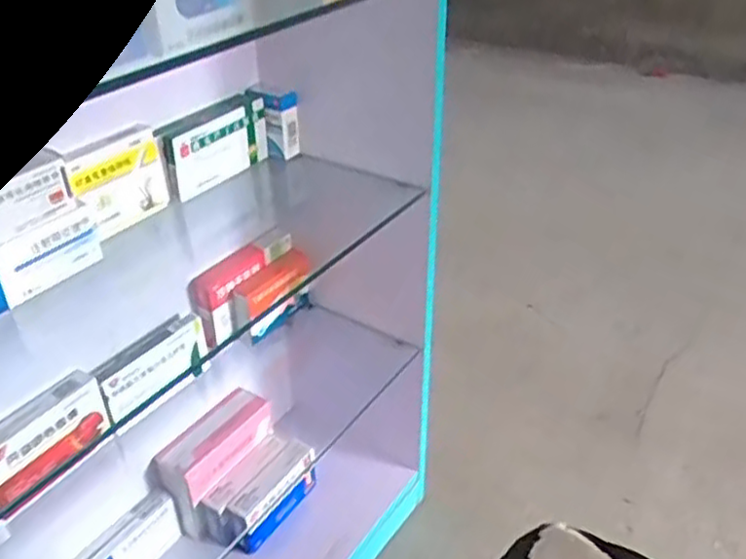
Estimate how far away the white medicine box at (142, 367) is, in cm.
84.8
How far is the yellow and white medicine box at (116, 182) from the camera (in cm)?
72.6
